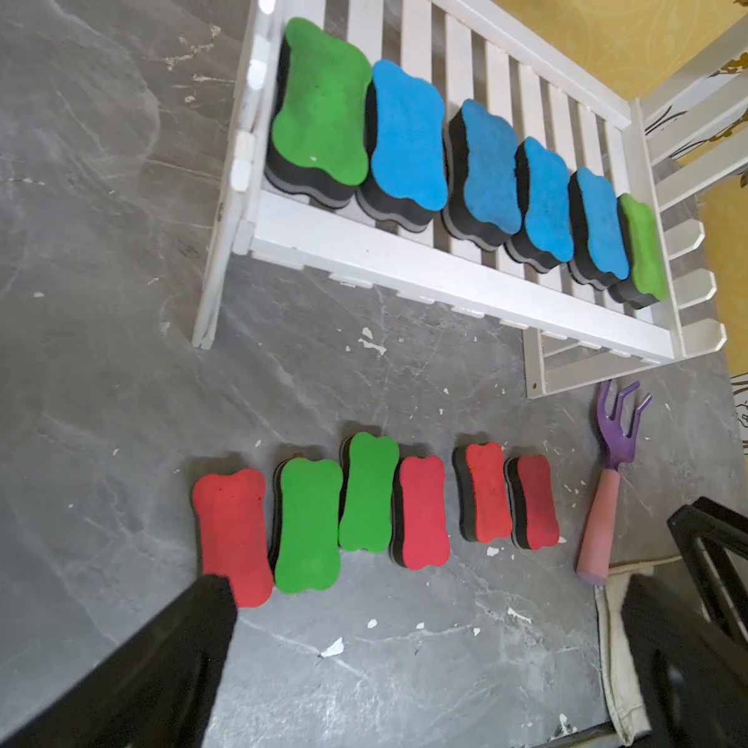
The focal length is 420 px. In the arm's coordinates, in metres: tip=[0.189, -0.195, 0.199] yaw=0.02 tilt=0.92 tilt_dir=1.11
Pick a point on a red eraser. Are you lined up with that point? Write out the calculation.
Red eraser: at (226, 497)
Spot straight below the gripper: (262, 543)
Offset right in the image ~ -0.023 m
Offset up in the image ~ 0.023 m
Image right, in the arm's axes = (cos(yaw), sin(yaw)) = (cos(0.02), sin(0.02)) = (1.000, 0.020)
Image up, in the arm's axes = (-sin(yaw), cos(yaw)) = (-0.020, 1.000)
Move = offset right * image right + offset up * image up = -0.023 * (1.000, 0.020) + 0.023 * (-0.020, 1.000) = (-0.023, 0.023) m
New position = tip + move = (0.189, -0.195) + (-0.023, 0.023) = (0.166, -0.172) m
Length of the move = sqrt((-0.023)**2 + 0.023**2) = 0.033 m
Lined up (within 0.02 m)? 0.033 >= 0.02, so no
